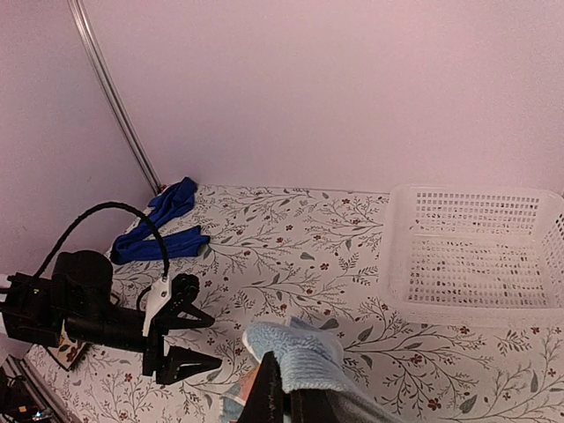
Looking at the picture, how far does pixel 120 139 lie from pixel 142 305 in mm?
554

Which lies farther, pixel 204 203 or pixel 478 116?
pixel 204 203

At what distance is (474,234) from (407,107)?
0.278 meters

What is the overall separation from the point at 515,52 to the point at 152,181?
1059mm

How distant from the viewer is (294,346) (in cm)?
9.1

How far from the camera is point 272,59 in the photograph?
1.865ft

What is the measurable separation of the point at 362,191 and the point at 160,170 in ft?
2.143

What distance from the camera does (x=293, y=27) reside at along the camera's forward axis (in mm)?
509

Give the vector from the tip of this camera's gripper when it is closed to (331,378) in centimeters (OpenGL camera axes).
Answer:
(1.3, 0.4, 1.7)

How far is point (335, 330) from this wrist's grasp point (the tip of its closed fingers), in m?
0.387

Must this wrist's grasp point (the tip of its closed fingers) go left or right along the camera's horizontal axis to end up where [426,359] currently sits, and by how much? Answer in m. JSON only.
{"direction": "right", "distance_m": 0.205}

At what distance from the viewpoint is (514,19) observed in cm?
33.0

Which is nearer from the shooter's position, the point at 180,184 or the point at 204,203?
the point at 204,203

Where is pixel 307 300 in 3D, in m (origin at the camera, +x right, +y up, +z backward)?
(0.041, -0.156, -0.503)

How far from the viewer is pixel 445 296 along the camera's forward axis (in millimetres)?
432

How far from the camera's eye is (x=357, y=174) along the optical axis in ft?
2.215

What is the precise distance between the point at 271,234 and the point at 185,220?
26.6cm

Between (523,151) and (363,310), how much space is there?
454mm

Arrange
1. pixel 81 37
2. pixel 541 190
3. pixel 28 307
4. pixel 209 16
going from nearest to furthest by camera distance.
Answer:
pixel 28 307
pixel 541 190
pixel 209 16
pixel 81 37

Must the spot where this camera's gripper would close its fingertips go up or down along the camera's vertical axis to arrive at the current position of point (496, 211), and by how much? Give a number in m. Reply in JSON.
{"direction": "up", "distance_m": 0.049}

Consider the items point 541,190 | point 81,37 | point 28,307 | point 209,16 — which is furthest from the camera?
point 81,37

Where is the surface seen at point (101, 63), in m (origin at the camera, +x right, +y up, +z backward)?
(-0.544, 0.439, -0.713)

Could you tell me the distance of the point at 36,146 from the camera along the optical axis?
0.593 m

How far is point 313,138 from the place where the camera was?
66.0 centimetres

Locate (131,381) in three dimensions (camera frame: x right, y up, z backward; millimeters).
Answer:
(-272, -308, -432)

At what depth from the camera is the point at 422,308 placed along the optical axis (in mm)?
331

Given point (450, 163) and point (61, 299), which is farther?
point (450, 163)
